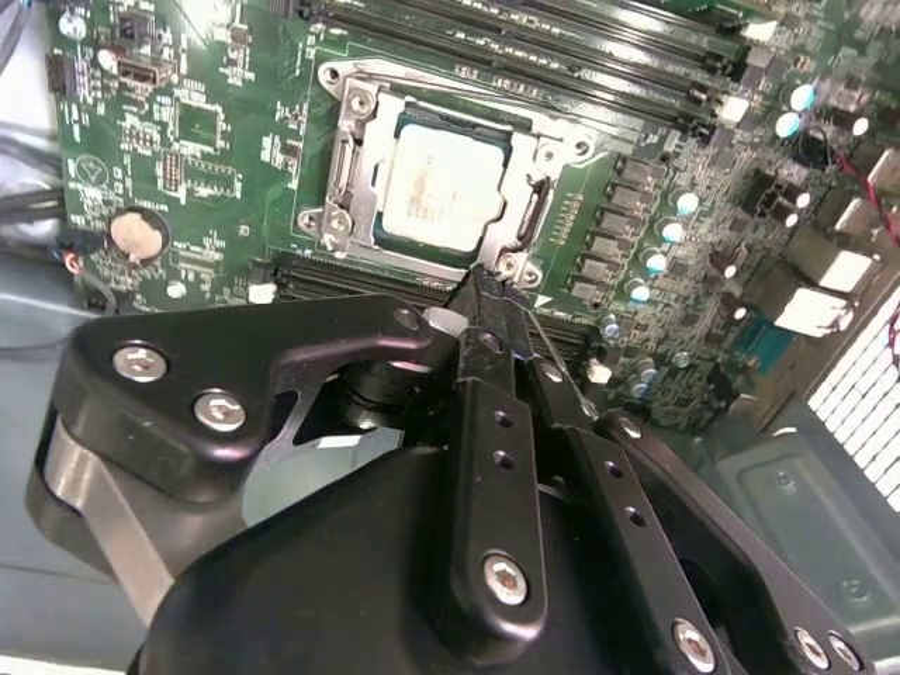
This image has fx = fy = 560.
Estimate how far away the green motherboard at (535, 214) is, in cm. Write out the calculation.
Actual size ≈ 31.3 cm
Endpoints: (69, 214), (881, 214)
Size in the image = 881 - 69 = 812 px
Depth = focal length × actual size / size in the image = 560 × 31.3 / 812 = 21.6 cm
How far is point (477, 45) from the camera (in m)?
0.187
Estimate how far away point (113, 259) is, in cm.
23.4
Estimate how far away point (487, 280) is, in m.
0.158
